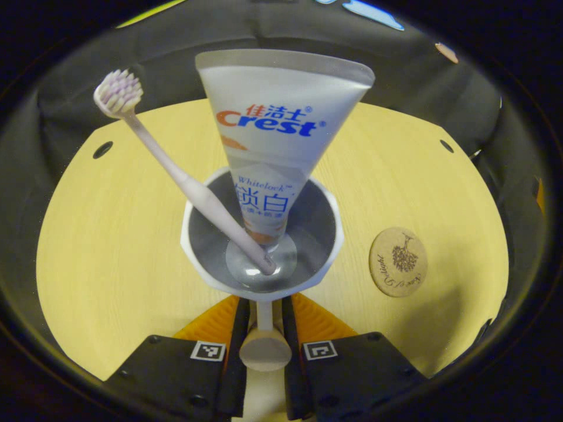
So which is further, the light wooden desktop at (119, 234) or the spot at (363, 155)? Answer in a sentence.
From the camera's viewpoint, the farther of the light wooden desktop at (119, 234) and the spot at (363, 155) is the spot at (363, 155).
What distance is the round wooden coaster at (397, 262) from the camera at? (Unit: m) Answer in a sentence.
The round wooden coaster at (397, 262) is at a depth of 0.196 m.
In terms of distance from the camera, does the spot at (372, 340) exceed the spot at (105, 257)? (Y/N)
N.
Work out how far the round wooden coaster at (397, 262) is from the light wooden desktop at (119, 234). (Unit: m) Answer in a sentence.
A straight line from the round wooden coaster at (397, 262) to the light wooden desktop at (119, 234) would be 0.361 m long.
